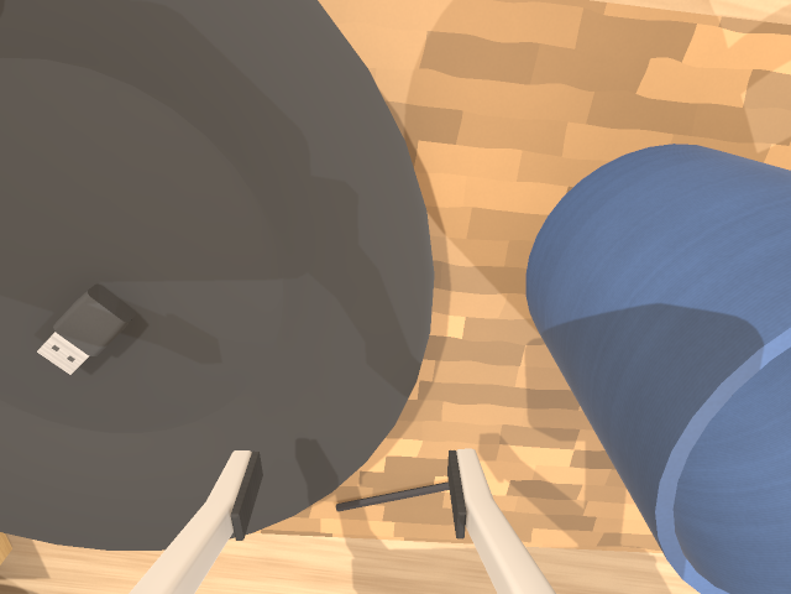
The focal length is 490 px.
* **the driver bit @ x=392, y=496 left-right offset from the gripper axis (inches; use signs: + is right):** 0.4
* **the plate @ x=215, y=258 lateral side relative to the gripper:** left
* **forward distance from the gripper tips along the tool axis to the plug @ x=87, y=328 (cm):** 2.7
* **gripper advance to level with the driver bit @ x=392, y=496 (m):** 0.037
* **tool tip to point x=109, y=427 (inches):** 3.8
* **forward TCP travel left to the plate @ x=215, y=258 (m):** 0.035
